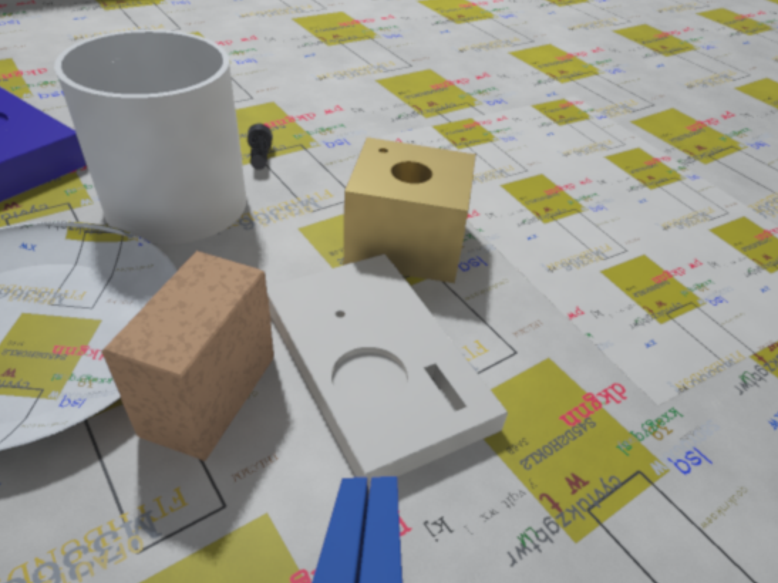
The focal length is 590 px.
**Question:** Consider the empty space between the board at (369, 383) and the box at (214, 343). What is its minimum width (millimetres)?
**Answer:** 8

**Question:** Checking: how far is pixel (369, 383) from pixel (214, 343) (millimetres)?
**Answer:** 80

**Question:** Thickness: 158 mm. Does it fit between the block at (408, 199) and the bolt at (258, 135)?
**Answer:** No

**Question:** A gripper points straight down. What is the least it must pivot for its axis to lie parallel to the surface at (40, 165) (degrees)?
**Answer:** 0

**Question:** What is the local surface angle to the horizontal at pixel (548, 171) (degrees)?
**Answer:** 0

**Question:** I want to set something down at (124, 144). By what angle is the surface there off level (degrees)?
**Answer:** 90

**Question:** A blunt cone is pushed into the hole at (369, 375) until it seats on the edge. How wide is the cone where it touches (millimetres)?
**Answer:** 37

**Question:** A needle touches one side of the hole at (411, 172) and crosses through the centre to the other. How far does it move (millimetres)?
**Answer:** 25

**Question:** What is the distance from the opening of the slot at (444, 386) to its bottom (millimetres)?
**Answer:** 12

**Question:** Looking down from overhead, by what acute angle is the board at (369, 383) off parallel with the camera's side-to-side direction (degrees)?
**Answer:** 63

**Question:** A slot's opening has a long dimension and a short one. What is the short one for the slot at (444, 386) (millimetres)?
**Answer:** 7

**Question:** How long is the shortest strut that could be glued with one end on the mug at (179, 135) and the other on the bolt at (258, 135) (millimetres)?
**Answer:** 13

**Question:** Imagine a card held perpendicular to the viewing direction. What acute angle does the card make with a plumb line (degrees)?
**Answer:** 43

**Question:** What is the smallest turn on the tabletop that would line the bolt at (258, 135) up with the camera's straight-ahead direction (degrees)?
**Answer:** 10

